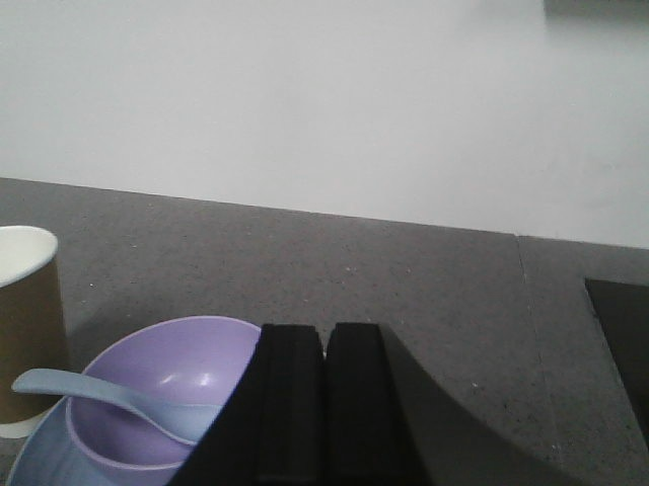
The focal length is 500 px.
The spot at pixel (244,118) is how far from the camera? 0.673 metres
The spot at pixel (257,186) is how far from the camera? 0.712 metres
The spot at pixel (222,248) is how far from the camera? 0.606 metres
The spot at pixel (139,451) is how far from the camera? 0.331 metres
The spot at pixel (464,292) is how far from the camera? 0.520 metres
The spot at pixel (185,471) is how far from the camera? 0.068 metres
